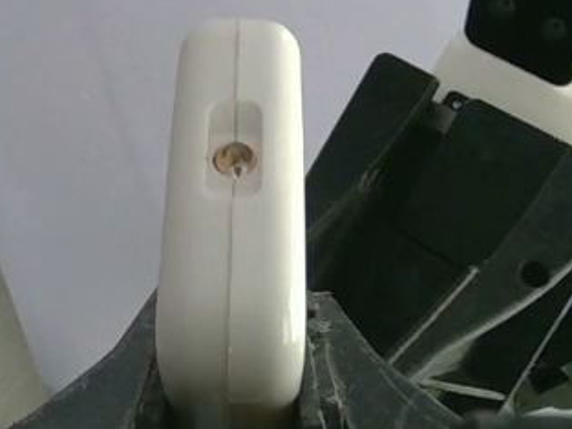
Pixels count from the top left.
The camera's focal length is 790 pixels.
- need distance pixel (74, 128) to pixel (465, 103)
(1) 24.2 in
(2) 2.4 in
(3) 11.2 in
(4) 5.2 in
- (1) 24.2 in
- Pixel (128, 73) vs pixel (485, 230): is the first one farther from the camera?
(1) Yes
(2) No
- (1) Yes
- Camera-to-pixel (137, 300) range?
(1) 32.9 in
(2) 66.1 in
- (1) 32.9 in
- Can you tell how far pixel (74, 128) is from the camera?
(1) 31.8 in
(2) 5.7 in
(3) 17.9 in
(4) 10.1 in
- (1) 31.8 in
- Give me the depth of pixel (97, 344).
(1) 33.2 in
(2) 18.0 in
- (1) 33.2 in
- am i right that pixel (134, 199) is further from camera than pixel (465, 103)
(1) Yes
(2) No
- (1) Yes
